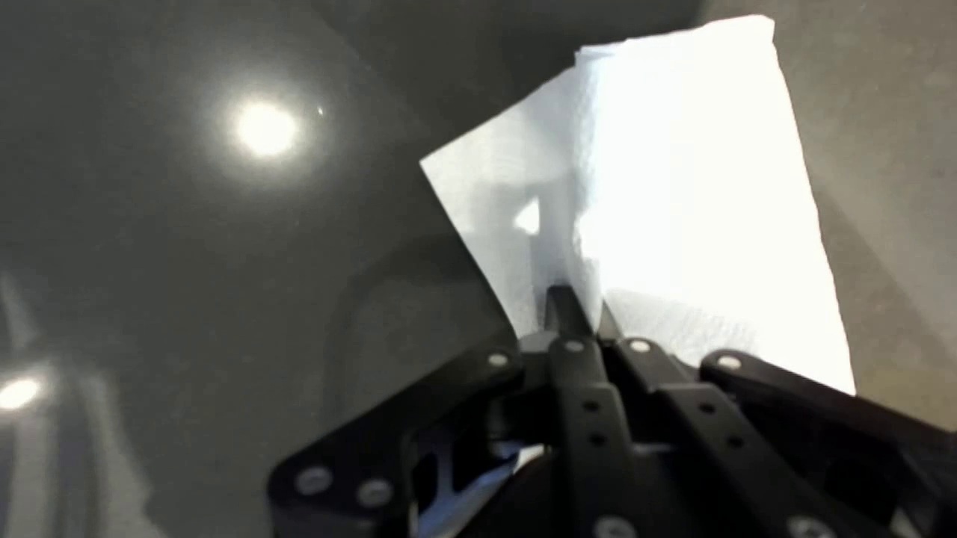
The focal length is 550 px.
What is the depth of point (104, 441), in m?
0.172
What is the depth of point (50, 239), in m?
0.162
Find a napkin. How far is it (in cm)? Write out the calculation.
Pixel: (623, 191)
Opposite edges: (484, 274), (812, 198)
Apparent size = √((812 − 484)² + (274 − 198)²) = 337 px
Physical size ≈ 10.0 cm
Distance = focal length × physical size / apparent size = 550 × 10.0 / 337 = 16.3 cm
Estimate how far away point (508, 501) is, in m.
0.085
